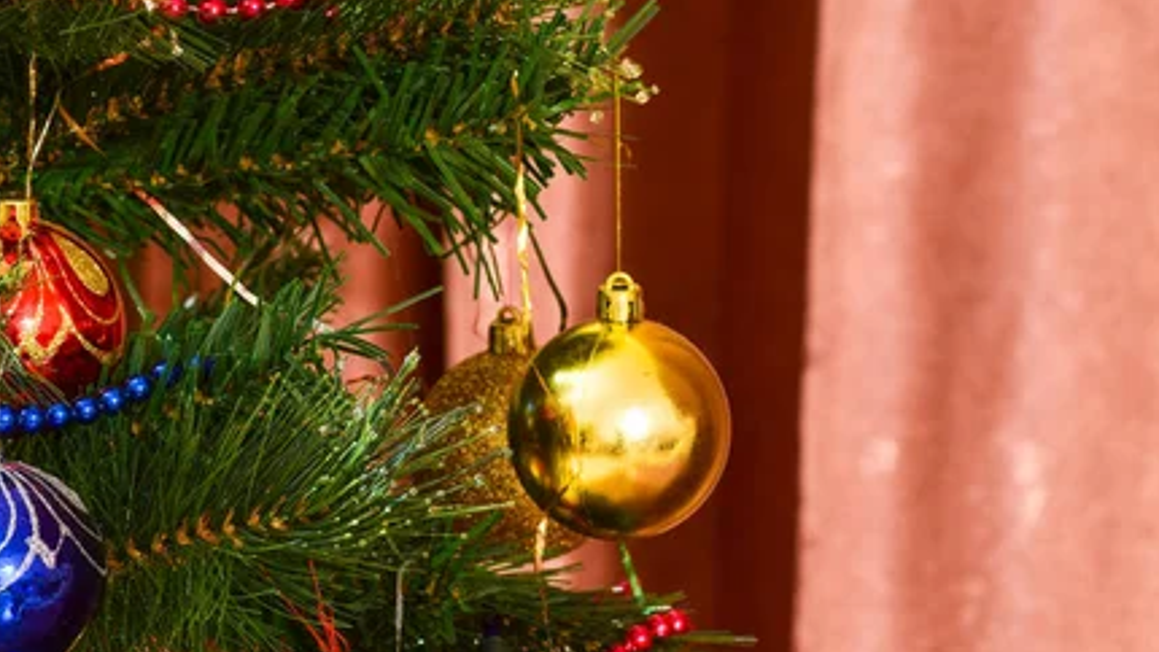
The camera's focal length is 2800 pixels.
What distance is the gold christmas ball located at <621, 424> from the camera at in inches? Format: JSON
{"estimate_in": 33}
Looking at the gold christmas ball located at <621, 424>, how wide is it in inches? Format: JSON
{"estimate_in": 3}
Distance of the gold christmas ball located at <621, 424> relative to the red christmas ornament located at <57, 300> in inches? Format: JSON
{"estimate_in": 7}
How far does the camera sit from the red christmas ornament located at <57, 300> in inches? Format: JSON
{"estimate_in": 31}
